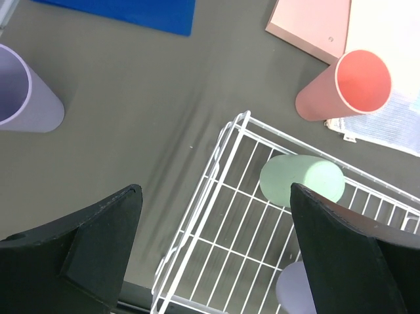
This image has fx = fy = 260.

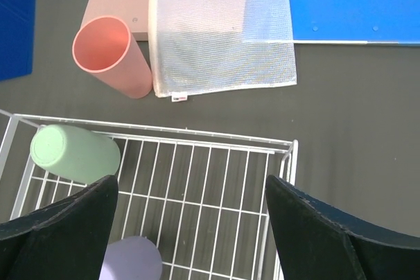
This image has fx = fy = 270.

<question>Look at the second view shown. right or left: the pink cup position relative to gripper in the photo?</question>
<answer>left</answer>
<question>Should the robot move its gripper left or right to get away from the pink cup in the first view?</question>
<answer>left</answer>
